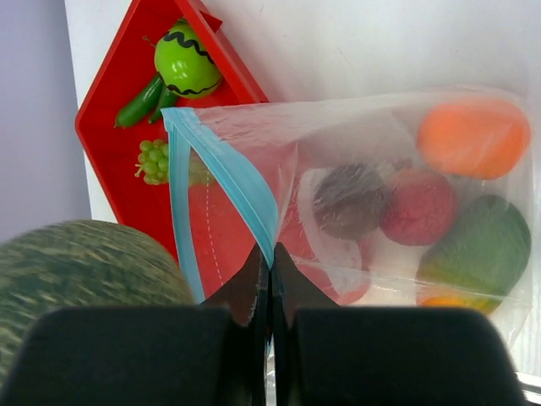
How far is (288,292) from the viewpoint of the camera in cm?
8.9

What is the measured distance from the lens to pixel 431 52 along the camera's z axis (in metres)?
0.298

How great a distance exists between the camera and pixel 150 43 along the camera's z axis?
448 millimetres

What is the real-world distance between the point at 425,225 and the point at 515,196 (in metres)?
0.077

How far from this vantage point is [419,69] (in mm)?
306

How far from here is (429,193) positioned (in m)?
0.311

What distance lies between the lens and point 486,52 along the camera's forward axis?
0.275 metres

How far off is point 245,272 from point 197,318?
2.85 inches

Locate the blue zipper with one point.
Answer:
(237,178)

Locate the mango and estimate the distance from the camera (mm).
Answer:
(478, 249), 301 mm

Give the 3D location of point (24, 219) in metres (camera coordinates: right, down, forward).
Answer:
(-0.476, 0.024, 0.623)

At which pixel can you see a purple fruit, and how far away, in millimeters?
(351,199), 330 millimeters

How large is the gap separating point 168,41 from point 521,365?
0.477 m

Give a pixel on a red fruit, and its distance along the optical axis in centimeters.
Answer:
(418, 207), 31.1 centimeters

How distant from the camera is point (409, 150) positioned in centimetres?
32.3

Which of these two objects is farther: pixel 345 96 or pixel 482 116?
pixel 345 96

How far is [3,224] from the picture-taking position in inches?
23.50

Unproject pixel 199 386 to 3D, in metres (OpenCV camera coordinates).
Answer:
(-0.007, 0.017, 0.030)

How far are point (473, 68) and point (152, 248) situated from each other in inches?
11.62

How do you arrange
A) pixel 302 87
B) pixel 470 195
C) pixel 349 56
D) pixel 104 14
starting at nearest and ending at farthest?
pixel 470 195 < pixel 349 56 < pixel 302 87 < pixel 104 14

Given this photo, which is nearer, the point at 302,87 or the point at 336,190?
the point at 336,190
